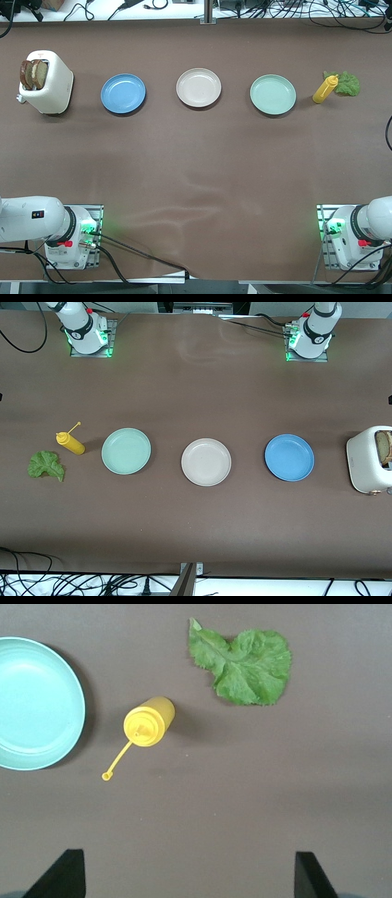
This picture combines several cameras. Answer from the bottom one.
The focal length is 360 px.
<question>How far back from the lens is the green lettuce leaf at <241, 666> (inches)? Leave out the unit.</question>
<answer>20.5</answer>
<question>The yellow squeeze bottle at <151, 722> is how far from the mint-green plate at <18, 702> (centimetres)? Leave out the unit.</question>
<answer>27.4</answer>
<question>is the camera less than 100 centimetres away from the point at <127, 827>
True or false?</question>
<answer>true</answer>
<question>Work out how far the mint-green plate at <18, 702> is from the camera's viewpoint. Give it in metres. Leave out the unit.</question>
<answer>0.558</answer>
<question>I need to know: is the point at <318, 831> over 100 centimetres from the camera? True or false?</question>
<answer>false</answer>
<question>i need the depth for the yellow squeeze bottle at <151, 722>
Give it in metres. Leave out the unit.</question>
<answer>0.403</answer>
